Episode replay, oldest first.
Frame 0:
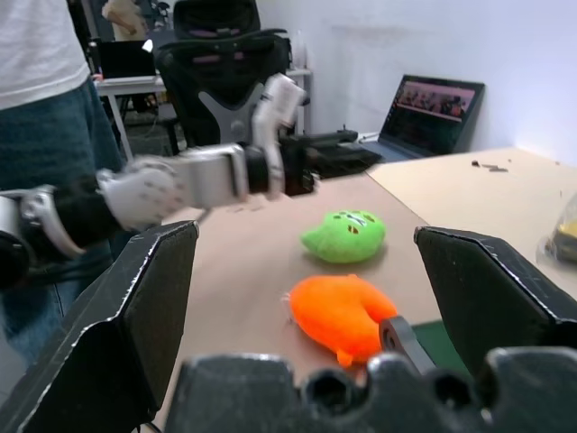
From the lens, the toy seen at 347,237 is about 413 mm away.
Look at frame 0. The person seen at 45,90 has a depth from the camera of 576 mm.
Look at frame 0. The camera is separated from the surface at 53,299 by 665 mm.
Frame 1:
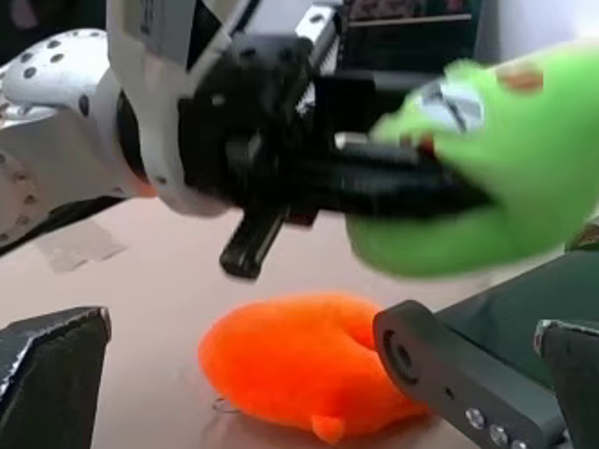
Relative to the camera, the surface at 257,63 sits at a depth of 235 mm.
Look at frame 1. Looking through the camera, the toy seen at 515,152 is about 202 mm away.
